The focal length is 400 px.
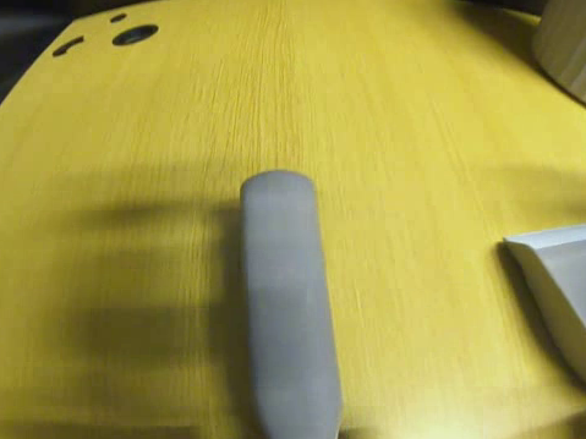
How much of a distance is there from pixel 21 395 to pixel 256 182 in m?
0.224

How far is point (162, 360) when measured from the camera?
0.206m

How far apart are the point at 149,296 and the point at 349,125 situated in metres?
0.199

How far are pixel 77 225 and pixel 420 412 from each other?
268 millimetres

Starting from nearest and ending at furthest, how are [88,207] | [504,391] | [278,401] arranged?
[278,401] → [504,391] → [88,207]

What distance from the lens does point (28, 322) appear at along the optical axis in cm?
22.1

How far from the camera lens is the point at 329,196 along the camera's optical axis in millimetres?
259

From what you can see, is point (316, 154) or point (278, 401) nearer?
point (278, 401)

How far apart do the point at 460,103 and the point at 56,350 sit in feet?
1.244

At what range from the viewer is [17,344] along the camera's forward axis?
21.3 centimetres

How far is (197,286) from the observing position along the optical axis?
228 millimetres

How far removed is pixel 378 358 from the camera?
202 millimetres

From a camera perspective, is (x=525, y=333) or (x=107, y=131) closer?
(x=525, y=333)

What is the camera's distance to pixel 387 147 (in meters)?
0.281

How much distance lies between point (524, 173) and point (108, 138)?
337 mm

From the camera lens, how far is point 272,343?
0.474 ft

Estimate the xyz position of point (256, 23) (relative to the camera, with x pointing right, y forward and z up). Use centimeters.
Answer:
(-4.4, 38.2, 24.8)

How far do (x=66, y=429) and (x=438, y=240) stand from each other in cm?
27.9

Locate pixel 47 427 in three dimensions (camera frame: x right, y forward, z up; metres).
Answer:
(-0.166, 0.182, -0.141)

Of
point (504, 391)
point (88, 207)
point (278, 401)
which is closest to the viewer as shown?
point (278, 401)

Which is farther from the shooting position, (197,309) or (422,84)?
(422,84)

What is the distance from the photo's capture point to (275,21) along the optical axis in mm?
384

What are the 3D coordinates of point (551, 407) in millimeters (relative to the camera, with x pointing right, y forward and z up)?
(160, 176, -126)
